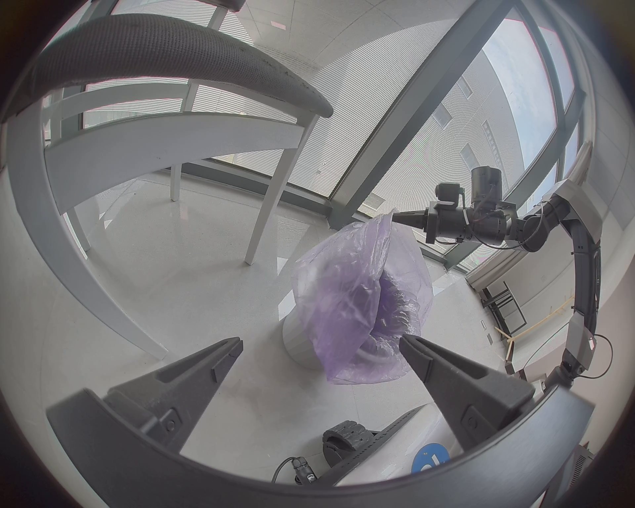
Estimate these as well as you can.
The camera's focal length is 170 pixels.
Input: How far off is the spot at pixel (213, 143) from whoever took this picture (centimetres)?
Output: 10.9 cm.
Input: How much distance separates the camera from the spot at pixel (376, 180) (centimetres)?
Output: 65.5 cm.
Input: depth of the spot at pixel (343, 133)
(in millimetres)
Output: 625 mm.
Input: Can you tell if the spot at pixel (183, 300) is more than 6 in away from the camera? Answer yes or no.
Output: Yes.
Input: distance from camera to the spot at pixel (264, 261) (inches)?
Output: 20.2 in.
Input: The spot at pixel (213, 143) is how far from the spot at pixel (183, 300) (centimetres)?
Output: 36.6 cm.
